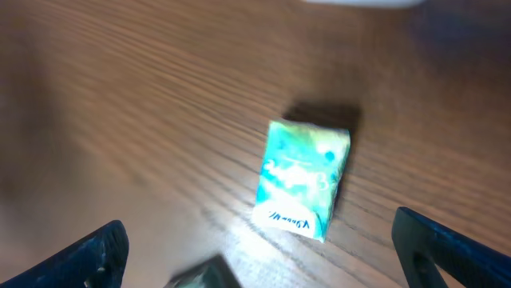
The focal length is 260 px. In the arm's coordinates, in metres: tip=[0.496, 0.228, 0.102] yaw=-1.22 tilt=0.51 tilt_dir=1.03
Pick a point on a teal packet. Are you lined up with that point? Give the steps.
Teal packet: at (303, 180)
Spot straight below the gripper: (292, 192)
Gap right in the image ≈ 0.006 m
Gap up in the image ≈ 0.008 m
Image right, in the arm's axes = (cos(yaw), sin(yaw)) = (cos(-1.22), sin(-1.22)) = (0.344, -0.939)
Image up, in the arm's axes = (-sin(yaw), cos(yaw)) = (0.939, 0.344)
Move = gap right × image right + gap up × image up = 0.006 × (0.344, -0.939) + 0.008 × (0.939, 0.344) = (0.010, -0.003) m
Goal = tip + move = (0.496, 0.228) + (0.010, -0.003) = (0.506, 0.225) m
Distance to move = √(0.010² + (-0.003)²) = 0.010 m
Lined up (within 0.02 m)? 0.010 < 0.02, so yes
